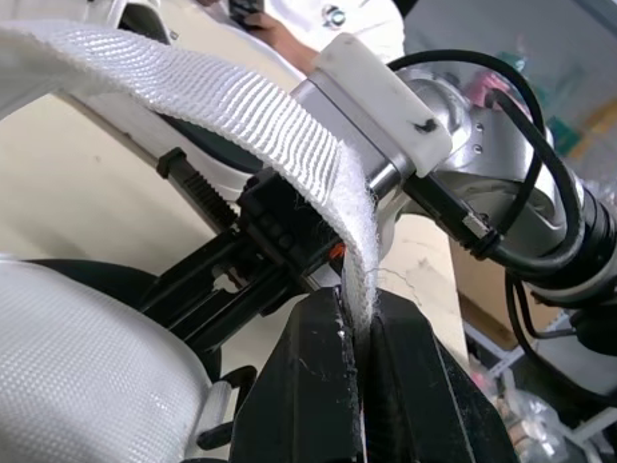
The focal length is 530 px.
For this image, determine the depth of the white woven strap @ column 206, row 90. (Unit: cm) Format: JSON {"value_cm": 8.1}
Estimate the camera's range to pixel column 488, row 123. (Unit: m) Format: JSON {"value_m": 0.241}
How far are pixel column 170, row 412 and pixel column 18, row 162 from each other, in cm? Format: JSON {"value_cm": 17.9}
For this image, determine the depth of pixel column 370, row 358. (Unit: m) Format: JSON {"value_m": 0.077}
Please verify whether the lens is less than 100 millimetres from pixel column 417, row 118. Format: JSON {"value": false}
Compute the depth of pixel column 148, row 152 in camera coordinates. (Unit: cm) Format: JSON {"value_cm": 33.0}
